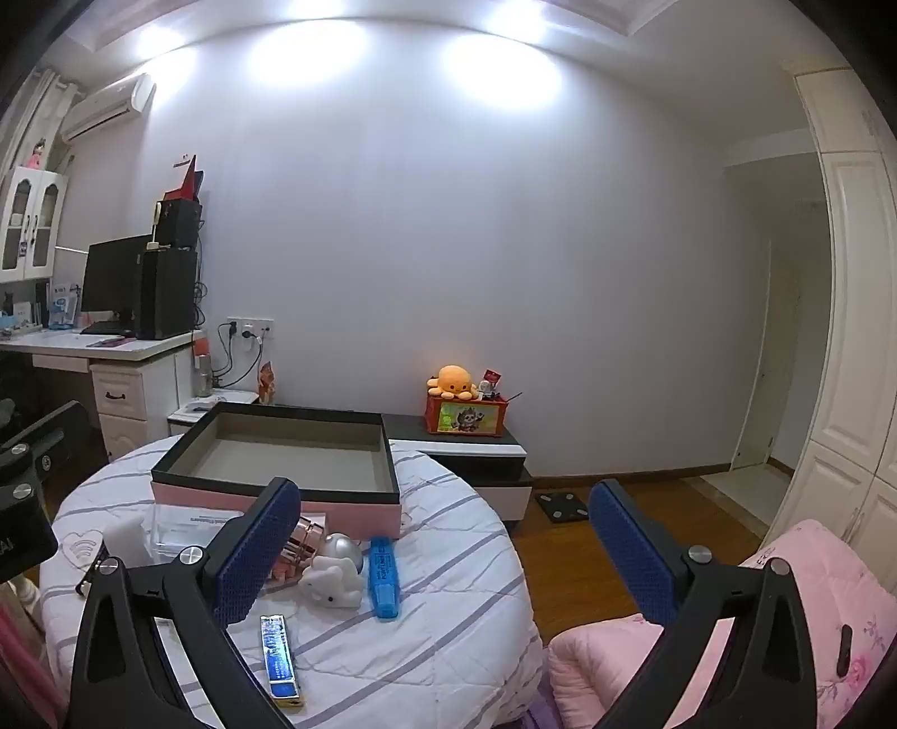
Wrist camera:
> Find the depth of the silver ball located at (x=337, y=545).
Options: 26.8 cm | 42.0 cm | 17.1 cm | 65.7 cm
26.8 cm
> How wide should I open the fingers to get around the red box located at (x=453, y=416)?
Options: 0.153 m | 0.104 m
0.153 m
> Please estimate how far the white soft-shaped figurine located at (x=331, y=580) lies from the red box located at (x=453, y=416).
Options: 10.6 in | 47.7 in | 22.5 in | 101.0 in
47.7 in
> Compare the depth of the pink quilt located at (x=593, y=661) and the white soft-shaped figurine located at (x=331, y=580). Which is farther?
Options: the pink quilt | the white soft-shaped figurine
the pink quilt
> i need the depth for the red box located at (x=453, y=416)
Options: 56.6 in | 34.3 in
56.6 in
